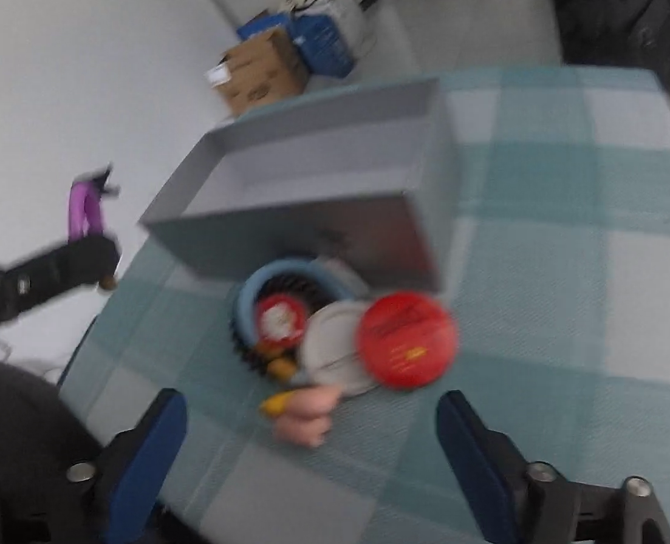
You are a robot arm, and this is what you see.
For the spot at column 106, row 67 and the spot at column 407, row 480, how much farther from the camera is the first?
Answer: by 70.5 centimetres
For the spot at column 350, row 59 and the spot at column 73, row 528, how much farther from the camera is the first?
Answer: by 132.3 centimetres
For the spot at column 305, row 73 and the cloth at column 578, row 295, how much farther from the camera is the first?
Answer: by 101.8 centimetres
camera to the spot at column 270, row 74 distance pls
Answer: 105.6 centimetres.
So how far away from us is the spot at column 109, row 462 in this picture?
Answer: 6.6 centimetres from the camera.
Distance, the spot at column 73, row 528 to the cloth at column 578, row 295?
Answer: The distance is about 18.5 centimetres.
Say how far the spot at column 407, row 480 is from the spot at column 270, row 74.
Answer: They're about 118.8 centimetres apart.
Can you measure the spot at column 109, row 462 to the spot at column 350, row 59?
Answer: It comes to 159.9 centimetres.
